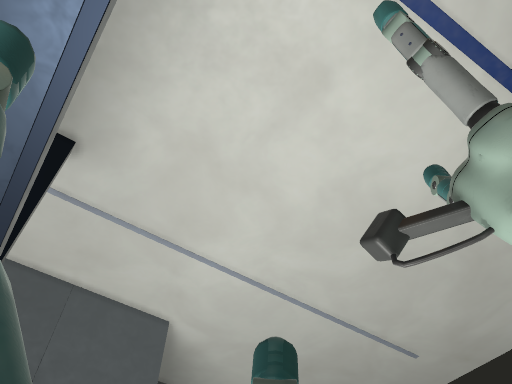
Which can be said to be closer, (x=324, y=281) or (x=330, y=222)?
(x=330, y=222)

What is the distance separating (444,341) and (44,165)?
2.07m

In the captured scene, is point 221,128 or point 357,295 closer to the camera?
point 221,128

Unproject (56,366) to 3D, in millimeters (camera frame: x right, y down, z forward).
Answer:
(-804, 703, 1780)

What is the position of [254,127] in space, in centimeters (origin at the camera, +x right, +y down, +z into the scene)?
(-0.5, -22.3, 152.9)

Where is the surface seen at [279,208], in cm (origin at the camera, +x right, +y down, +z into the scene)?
(9.3, 6.6, 175.7)

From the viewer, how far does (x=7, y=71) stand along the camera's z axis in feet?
0.32

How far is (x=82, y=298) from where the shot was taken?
2.04 m

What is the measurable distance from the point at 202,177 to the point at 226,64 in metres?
0.46

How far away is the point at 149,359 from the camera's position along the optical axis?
6.671 feet

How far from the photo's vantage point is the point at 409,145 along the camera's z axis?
1.56m

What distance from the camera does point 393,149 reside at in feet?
5.17

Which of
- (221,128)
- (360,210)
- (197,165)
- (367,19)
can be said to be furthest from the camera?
(360,210)

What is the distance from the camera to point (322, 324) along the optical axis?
7.317 feet

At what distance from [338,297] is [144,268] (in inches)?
35.95

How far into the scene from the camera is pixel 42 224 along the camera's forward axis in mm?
1830

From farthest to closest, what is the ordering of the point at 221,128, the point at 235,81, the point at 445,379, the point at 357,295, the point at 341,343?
the point at 445,379, the point at 341,343, the point at 357,295, the point at 221,128, the point at 235,81

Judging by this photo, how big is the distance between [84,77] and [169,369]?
176.2 cm

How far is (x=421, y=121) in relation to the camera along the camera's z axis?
4.938 ft

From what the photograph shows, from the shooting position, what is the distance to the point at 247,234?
184.8 centimetres

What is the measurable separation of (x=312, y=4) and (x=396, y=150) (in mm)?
602

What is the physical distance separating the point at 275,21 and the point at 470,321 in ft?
5.80

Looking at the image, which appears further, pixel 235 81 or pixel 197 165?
pixel 197 165
